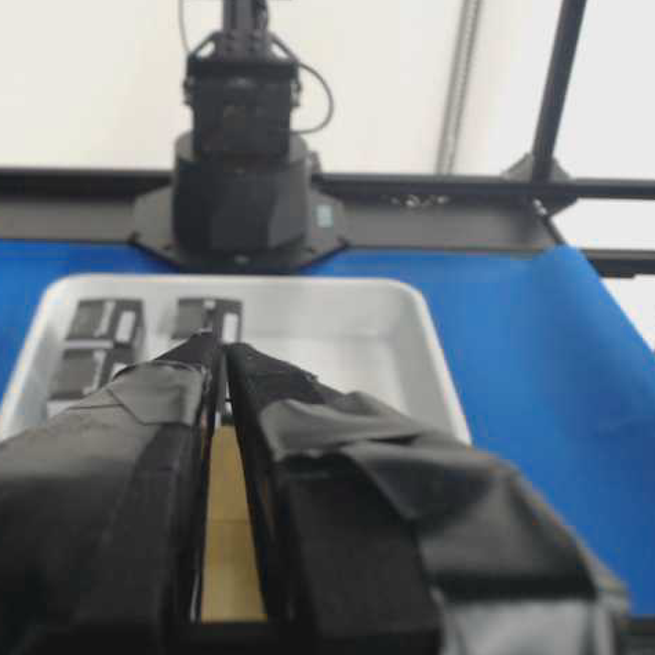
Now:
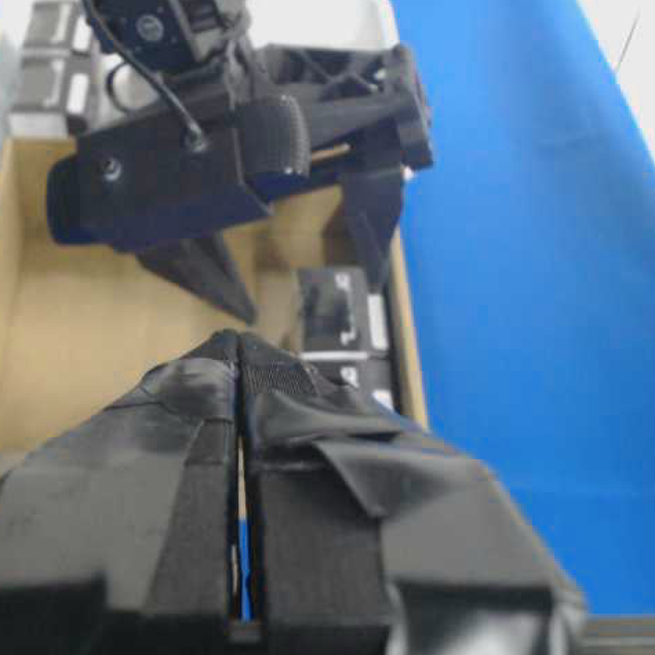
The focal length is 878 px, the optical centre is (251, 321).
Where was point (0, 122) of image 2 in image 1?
[38, 407]
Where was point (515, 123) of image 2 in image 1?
[563, 410]
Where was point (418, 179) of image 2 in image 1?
hidden
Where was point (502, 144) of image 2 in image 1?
[552, 430]
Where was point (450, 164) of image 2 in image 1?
[500, 451]
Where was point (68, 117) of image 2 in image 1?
hidden
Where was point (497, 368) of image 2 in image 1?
out of view
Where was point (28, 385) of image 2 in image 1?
out of view
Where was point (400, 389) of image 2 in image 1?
out of view
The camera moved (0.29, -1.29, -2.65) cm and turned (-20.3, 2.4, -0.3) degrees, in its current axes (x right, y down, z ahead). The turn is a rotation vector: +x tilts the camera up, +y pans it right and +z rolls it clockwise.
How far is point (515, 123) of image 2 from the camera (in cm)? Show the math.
Match in image 1: (563, 410)
Lens distortion: small
Corrected for the turn = (563, 410) rotated by (20.3, -2.4, 0.3) degrees = (530, 96)
Shift in y = 96 − 123 = -27 px
Pixels from centre = 96 − 321 = -225 px
Depth = (focal length × move down − pixels from centre × move ahead) / shift = (878 × (-1.29) − (-225) × (-2.65)) / (-27) = (-1132.62 − 596.25) / (-27) = -1728.87 / (-27) = 64.0 cm
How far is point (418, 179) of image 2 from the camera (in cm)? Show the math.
Match in image 1: hidden, so can't triangulate
Depth by eye ≈ 60.8 cm
